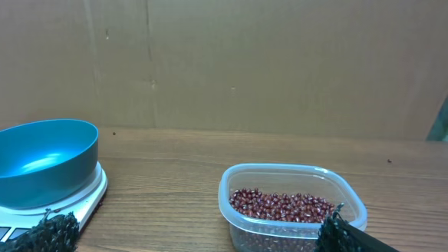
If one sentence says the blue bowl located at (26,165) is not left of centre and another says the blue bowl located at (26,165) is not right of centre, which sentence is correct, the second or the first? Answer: the second
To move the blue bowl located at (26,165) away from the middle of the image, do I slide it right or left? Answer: left
